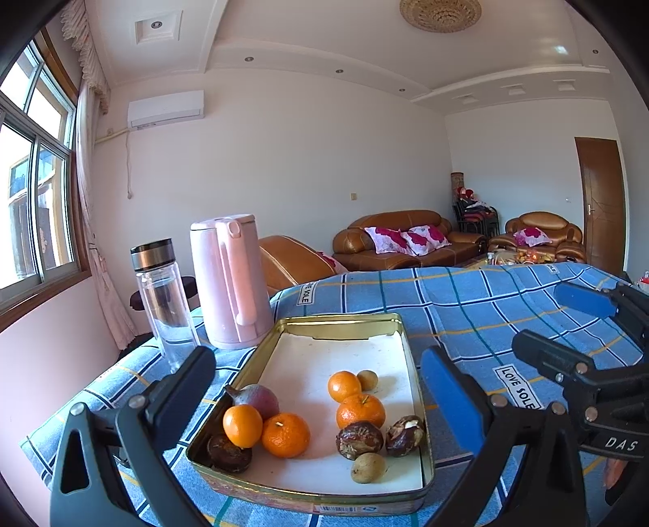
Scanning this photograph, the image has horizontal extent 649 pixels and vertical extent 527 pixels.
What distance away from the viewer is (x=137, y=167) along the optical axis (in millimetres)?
1740

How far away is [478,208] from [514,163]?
112.2 cm

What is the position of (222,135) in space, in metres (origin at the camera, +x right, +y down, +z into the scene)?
(-0.962, -1.442, 2.087)

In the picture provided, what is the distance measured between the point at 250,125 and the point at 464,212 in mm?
3396

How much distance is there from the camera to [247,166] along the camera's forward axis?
7.514ft

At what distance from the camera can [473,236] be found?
119.62 inches

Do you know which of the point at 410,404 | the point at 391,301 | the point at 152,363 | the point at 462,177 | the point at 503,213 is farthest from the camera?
the point at 462,177

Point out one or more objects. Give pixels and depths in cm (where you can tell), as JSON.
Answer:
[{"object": "glass bottle", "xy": [162, 300]}, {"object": "gold tin tray", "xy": [340, 320], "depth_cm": 38.5}, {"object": "purplish fruit", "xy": [255, 399], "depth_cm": 21.6}, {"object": "pink kettle", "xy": [231, 283], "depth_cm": 37.6}]

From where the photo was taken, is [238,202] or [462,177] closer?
[238,202]

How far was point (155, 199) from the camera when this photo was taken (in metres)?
1.91

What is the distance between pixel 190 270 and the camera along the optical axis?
86.71 inches

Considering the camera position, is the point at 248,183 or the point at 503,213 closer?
the point at 248,183

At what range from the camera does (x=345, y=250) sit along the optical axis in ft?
8.89

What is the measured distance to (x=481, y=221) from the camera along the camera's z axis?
3207 mm

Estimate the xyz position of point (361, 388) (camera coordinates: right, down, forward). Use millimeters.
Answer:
(51, 127, 261)

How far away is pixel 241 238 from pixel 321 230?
8.331 ft

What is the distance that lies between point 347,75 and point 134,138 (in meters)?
2.67

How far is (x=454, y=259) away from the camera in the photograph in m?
2.56
